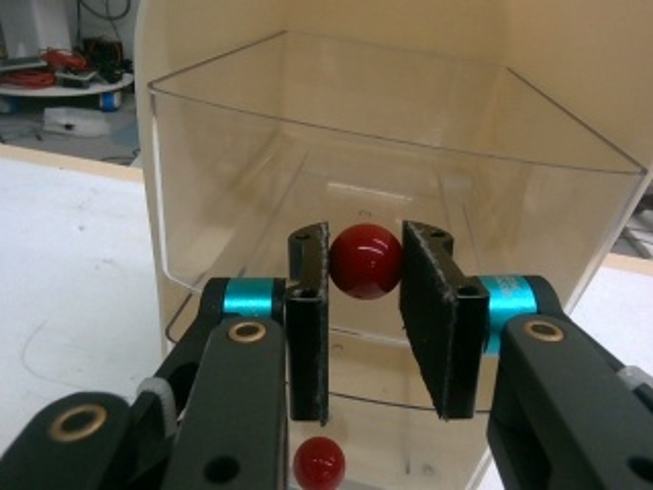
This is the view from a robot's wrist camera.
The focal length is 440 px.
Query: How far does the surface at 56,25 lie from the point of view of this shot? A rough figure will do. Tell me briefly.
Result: 262cm or so.
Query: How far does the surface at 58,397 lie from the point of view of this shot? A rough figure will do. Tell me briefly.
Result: 21cm or so.
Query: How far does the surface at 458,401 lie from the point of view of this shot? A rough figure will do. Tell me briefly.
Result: 9cm or so.
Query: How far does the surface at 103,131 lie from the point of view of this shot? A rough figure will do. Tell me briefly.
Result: 238cm or so.
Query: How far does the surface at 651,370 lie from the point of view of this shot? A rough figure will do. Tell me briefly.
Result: 29cm or so.
